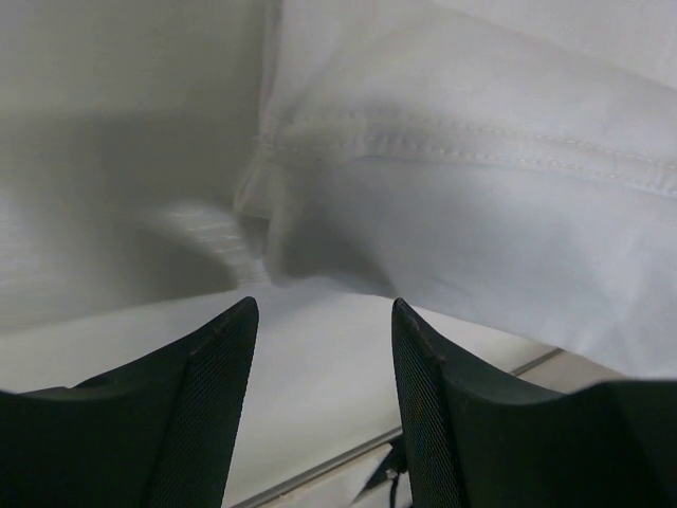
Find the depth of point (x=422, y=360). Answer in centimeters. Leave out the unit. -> 9.1
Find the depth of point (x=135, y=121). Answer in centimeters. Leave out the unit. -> 10.0
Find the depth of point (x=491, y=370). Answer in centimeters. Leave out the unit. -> 8.5
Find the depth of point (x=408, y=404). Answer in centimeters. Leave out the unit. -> 10.4
